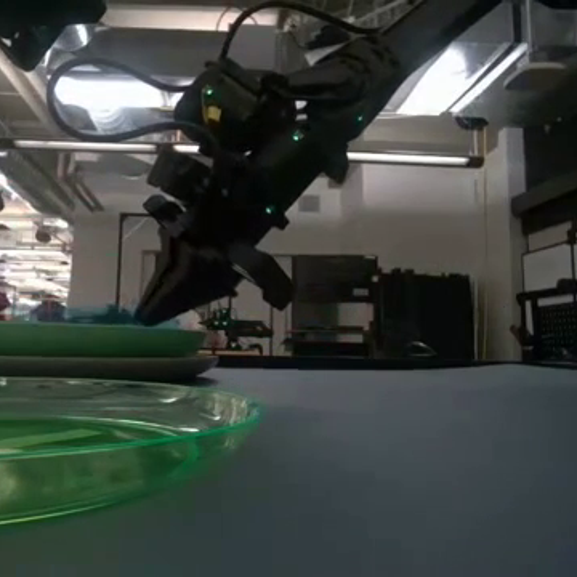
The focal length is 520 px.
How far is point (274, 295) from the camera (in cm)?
37.8
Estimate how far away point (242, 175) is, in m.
0.42
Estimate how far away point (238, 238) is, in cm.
37.8
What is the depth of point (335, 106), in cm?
42.8
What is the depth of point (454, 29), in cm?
42.6
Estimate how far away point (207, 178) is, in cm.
37.3
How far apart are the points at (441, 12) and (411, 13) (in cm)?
2.4
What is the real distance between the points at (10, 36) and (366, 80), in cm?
26.7
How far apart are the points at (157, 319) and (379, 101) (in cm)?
25.9
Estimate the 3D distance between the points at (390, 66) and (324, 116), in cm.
6.3
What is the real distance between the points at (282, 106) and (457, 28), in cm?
15.4
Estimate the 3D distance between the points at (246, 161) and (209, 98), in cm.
6.4
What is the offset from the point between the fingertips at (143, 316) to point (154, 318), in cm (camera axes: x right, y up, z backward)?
1.0, -0.1, 0.6
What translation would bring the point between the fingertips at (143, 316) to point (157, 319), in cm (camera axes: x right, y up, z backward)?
1.3, -0.2, 0.4
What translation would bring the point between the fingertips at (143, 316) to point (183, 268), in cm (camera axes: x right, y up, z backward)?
3.5, 4.0, 1.9
